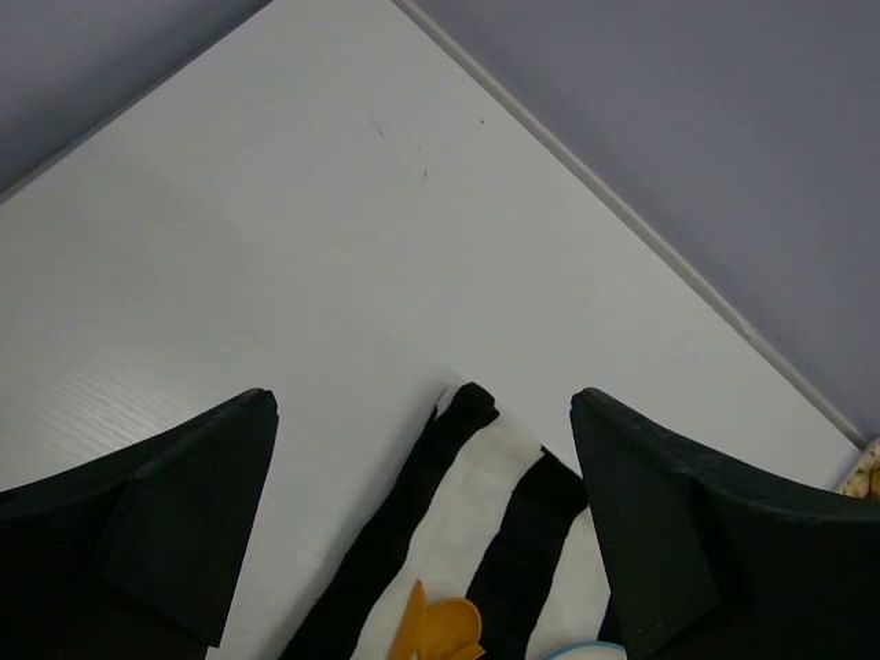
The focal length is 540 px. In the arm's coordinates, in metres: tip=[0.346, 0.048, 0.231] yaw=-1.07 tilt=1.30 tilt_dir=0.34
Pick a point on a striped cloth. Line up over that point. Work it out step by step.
Striped cloth: at (484, 519)
Where the gripper would land: (263, 478)
Error right in the image ≈ 0.157 m
Error up in the image ≈ -0.021 m
Image right, in the arm's axes = (cos(yaw), sin(yaw)) = (cos(-1.07), sin(-1.07)) = (0.480, -0.877)
Image up, in the arm's axes = (-sin(yaw), cos(yaw)) = (0.877, 0.480)
Move = error right × image right + error up × image up = 0.157 × (0.480, -0.877) + (-0.021) × (0.877, 0.480) = (0.057, -0.148) m
New position = tip + move = (0.346, 0.048) + (0.057, -0.148) = (0.403, -0.100) m
Distance to move = √(0.057² + (-0.148)²) = 0.159 m
Already lined up (within 0.02 m)? 0.159 ≥ 0.02, so no
